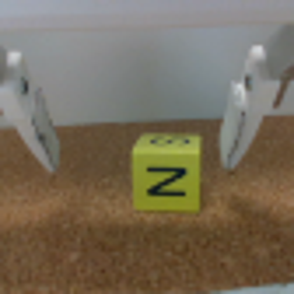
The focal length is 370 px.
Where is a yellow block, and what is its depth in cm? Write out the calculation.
Pixel: (166, 166)
Endpoints: (134, 173), (197, 173)
Size in pixels = 197 − 134 = 63 px
True size ≈ 3.2 cm
Distance from the camera = focal length × true size / size in pixels = 370 × 3.2 / 63 = 18.8 cm
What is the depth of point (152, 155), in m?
0.19
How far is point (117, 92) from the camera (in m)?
0.41
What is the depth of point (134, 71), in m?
0.41
